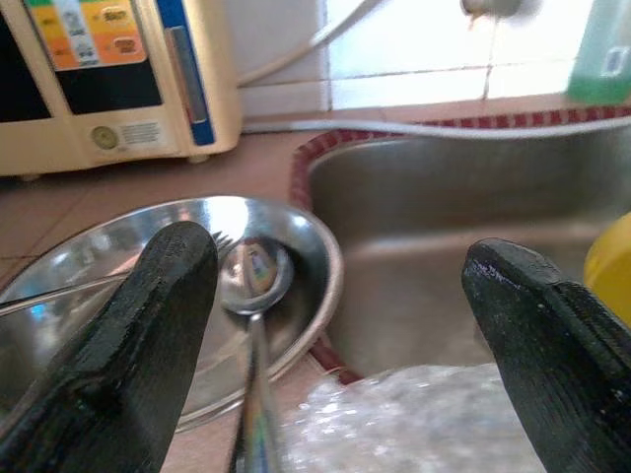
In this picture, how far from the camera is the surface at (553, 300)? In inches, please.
Somewhere near 2.8 in.

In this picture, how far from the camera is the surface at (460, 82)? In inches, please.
Somewhere near 18.6 in.

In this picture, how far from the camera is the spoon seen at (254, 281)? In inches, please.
Somewhere near 8.0 in.

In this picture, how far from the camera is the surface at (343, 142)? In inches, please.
Somewhere near 16.2 in.

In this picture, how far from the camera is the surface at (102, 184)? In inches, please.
Somewhere near 13.5 in.

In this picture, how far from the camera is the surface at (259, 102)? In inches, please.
Somewhere near 18.4 in.

